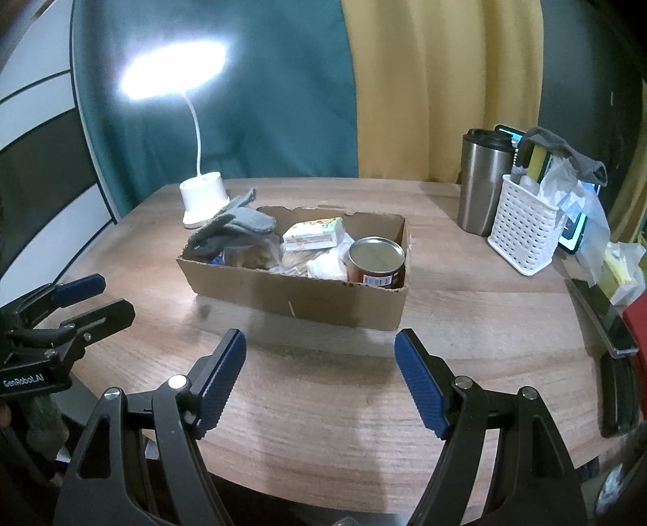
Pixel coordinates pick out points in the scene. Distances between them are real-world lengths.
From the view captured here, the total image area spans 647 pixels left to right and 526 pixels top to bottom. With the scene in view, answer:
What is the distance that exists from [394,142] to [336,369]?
1.523 ft

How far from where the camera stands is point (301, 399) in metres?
0.199

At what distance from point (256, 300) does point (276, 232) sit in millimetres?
115

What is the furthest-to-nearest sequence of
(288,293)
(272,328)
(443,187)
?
(443,187) > (272,328) > (288,293)

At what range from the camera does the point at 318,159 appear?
1.788 feet

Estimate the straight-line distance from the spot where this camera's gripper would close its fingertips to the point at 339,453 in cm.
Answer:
12.0

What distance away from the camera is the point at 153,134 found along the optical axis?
0.524 metres

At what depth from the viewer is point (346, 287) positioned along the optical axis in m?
0.208

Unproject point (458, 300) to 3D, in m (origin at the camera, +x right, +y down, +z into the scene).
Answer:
(0.165, 0.042, 0.263)

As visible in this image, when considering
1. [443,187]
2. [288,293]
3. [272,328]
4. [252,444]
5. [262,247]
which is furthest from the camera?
[443,187]

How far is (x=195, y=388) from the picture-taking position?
68 millimetres

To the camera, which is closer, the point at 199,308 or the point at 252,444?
the point at 252,444

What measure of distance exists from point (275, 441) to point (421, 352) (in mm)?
158

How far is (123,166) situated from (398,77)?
0.752 meters

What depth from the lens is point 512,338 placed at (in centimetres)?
21.0

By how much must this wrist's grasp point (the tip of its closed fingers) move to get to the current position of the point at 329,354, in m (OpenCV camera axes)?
(0.007, 0.051, 0.103)

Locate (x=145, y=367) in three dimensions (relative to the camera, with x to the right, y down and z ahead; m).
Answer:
(-0.204, 0.120, 0.218)

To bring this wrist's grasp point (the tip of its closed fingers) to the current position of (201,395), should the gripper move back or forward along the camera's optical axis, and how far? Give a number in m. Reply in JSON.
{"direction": "back", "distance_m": 0.063}

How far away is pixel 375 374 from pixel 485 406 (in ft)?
0.541

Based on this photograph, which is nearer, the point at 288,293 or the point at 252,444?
the point at 252,444

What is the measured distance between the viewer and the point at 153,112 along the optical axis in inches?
18.64

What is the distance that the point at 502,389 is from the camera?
17.2cm

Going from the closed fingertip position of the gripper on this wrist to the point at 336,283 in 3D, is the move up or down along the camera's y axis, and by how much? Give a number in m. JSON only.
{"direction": "up", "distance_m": 0.021}

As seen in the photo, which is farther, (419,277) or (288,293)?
(419,277)

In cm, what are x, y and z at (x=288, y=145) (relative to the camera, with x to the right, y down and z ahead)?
(-7.4, -27.6, 52.7)

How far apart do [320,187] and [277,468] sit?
508mm

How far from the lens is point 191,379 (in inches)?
2.89
